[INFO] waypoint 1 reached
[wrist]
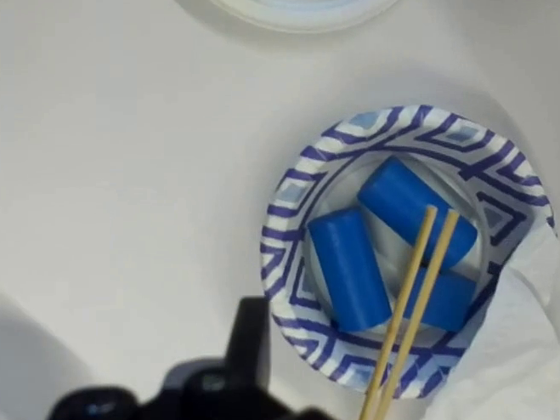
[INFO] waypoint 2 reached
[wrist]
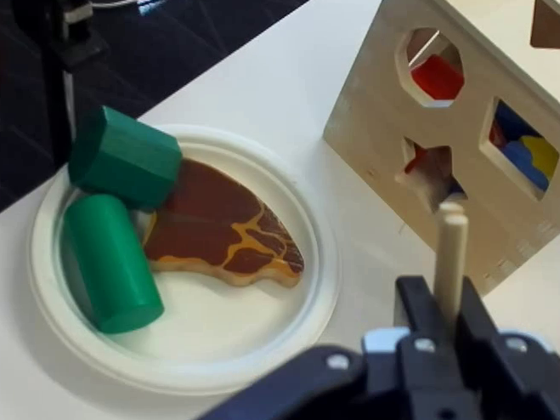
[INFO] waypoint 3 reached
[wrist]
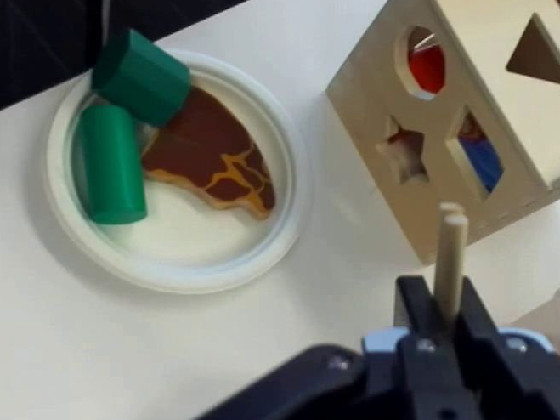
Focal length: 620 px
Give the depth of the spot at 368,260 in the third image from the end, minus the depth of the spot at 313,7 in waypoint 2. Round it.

-14 centimetres

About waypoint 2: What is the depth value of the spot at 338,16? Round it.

~48 centimetres

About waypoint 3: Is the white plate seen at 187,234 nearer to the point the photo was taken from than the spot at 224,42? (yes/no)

yes

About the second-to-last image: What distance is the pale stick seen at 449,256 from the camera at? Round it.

~15 centimetres

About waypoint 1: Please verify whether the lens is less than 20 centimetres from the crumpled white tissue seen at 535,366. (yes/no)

no

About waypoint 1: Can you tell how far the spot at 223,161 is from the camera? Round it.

~34 centimetres

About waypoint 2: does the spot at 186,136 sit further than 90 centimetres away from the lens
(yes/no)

no

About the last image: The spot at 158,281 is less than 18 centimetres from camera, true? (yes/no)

no

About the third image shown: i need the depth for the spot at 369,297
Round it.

~39 centimetres

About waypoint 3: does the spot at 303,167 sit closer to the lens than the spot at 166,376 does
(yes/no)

no

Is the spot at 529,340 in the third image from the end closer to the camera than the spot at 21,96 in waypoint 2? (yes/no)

yes

